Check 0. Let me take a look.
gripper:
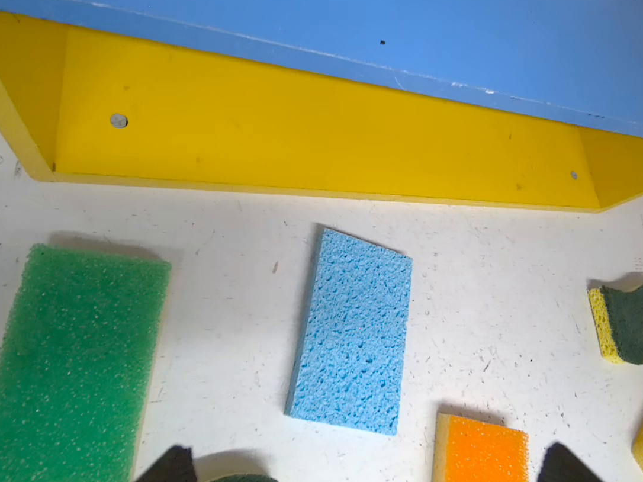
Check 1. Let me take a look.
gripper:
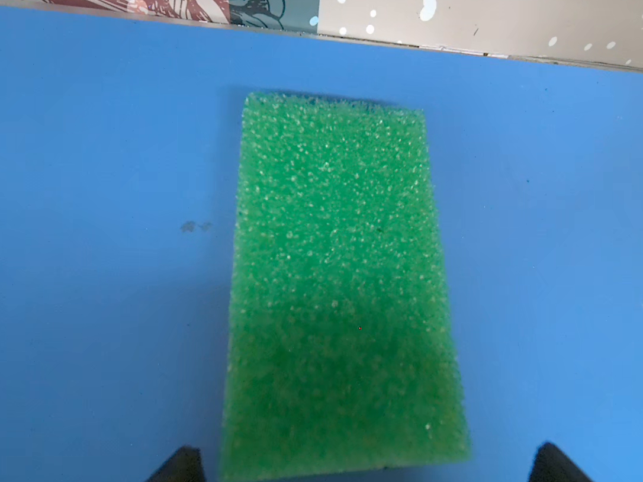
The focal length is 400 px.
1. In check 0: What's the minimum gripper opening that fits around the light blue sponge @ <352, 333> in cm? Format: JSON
{"value_cm": 7.7}
